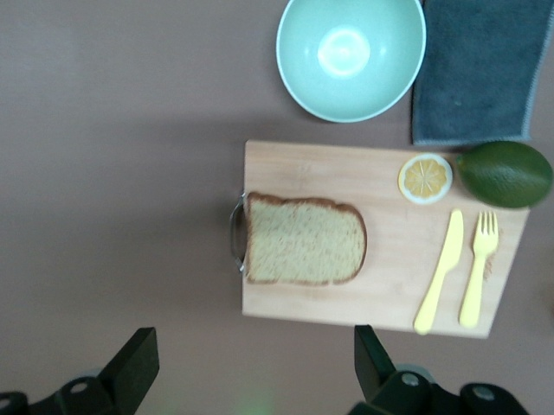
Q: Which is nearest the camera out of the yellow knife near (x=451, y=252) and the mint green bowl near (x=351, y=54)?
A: That would be the mint green bowl.
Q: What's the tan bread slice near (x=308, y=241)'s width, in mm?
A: About 147 mm.
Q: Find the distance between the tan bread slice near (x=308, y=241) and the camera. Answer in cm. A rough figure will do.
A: Maybe 42 cm.
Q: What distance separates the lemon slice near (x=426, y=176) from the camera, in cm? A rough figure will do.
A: I'd estimate 37 cm.
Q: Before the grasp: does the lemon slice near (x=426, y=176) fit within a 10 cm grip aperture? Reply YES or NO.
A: YES
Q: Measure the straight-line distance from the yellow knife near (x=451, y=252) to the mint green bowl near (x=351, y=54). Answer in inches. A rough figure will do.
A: ~10 in
